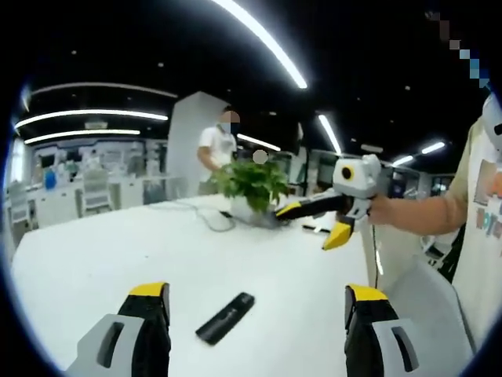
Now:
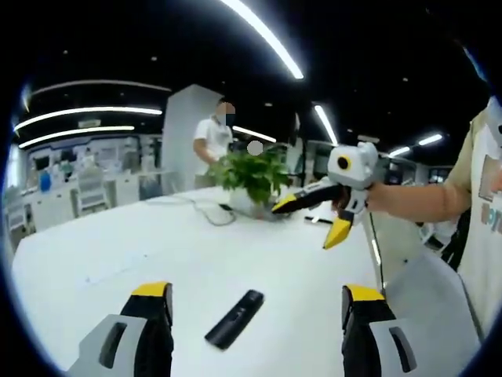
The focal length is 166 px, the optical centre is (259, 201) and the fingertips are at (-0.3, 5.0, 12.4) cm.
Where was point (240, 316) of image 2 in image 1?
[230, 316]
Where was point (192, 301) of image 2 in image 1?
[187, 300]
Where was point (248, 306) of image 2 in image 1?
[239, 307]
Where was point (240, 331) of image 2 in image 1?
[229, 329]
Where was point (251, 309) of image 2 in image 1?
[241, 310]
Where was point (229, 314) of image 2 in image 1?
[220, 313]
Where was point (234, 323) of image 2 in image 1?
[224, 321]
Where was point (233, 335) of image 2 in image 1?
[222, 332]
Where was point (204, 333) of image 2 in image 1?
[195, 328]
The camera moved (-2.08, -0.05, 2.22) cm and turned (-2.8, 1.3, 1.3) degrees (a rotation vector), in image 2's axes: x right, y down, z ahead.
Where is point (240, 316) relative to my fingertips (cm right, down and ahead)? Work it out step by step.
Match in image 1: (230, 316)
Lens distortion: too large to triangulate
Estimated depth: about 24.3 cm
Right of the camera: about -3.4 cm
Down from the camera: about 20.4 cm
From the fingertips = (right, down, depth) - fingertips = (-3.4, 20.4, 24.3) - (-0.3, 5.0, 12.4) = (-3.1, 15.4, 11.9) cm
Would closing now pinch that exact spot? no
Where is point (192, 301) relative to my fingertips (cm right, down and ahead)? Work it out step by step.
Match in image 1: (187, 300)
Lens distortion: too large to triangulate
Estimated depth: about 27.3 cm
Right of the camera: about -13.5 cm
Down from the camera: about 20.0 cm
From the fingertips = (right, down, depth) - fingertips = (-13.5, 20.0, 27.3) - (-0.3, 5.0, 12.4) = (-13.2, 15.0, 14.9) cm
Would closing now pinch that exact spot? no
